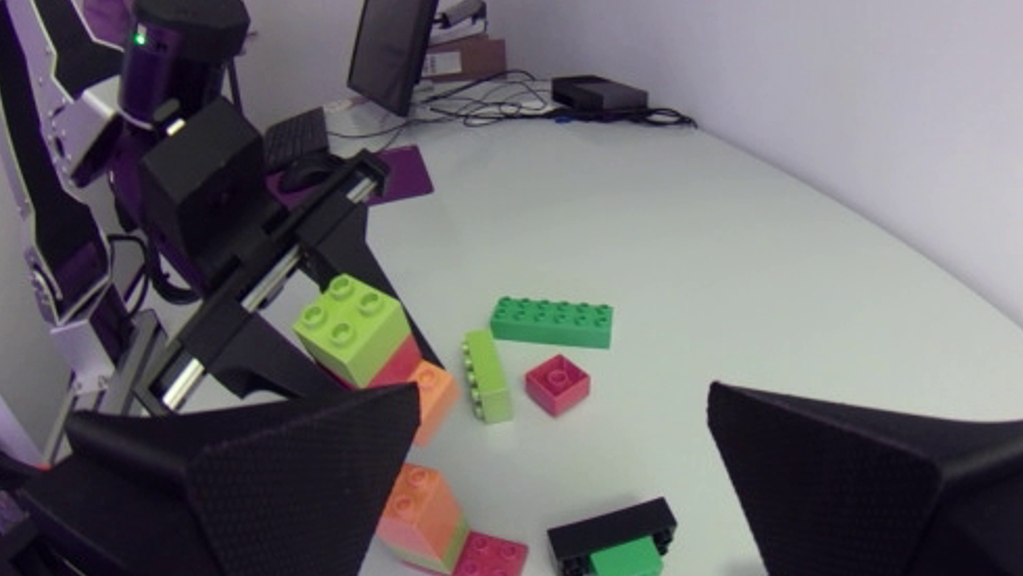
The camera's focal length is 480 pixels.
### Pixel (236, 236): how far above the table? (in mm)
180 millimeters.

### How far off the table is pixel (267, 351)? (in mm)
145 millimeters.

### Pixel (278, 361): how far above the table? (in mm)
141 millimeters.

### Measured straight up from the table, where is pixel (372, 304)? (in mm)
155 millimeters.

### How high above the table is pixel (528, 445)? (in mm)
0 millimeters.

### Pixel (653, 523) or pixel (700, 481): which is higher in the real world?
Pixel (653, 523).

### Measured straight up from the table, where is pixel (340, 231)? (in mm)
167 millimeters.

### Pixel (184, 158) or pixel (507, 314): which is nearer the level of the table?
Pixel (507, 314).

